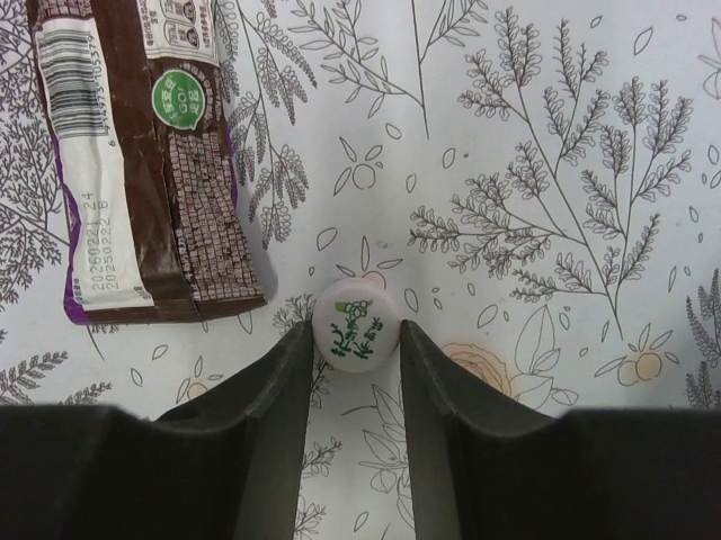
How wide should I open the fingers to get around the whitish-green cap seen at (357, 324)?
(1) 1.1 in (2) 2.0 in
1
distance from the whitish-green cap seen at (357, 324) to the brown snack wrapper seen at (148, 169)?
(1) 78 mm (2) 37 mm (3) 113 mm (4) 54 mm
1
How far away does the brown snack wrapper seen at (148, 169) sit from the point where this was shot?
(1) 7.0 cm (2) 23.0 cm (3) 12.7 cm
3
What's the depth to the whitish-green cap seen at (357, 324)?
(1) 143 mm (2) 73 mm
1
